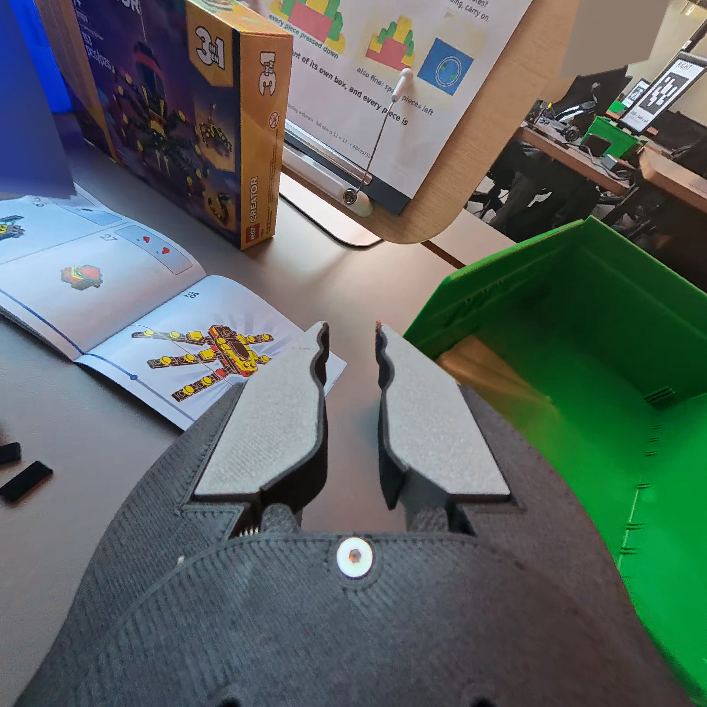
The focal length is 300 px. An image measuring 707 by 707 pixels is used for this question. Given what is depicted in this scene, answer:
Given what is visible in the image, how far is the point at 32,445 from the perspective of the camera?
14.2 centimetres

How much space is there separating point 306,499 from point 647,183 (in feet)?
5.719

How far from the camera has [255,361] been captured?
0.198 meters

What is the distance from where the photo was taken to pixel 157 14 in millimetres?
172

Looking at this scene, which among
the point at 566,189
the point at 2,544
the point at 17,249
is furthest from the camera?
the point at 566,189

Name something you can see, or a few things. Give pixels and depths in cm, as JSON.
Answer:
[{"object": "bench", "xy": [344, 275], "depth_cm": 29.0}, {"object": "purple-and-orange set box", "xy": [172, 114], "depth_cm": 20.9}, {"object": "poster", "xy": [383, 77], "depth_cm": 22.3}, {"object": "open booklet", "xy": [114, 306], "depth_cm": 18.6}]

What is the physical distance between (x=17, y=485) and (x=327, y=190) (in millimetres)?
252

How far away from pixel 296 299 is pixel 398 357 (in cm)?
16.5

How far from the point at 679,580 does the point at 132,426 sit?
315mm

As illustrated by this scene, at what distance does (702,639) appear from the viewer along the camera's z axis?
0.456ft

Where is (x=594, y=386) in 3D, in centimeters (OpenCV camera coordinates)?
(25.0, 3.4, 30.7)

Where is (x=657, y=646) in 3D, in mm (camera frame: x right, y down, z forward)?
(132, 127, 129)

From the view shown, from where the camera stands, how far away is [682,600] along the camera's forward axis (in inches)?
6.21

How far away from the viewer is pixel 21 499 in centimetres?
13.0

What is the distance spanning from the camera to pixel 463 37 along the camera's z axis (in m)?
0.204

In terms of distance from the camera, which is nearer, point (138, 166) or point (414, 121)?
point (414, 121)

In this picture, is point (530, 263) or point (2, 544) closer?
point (2, 544)

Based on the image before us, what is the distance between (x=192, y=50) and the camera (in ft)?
0.571
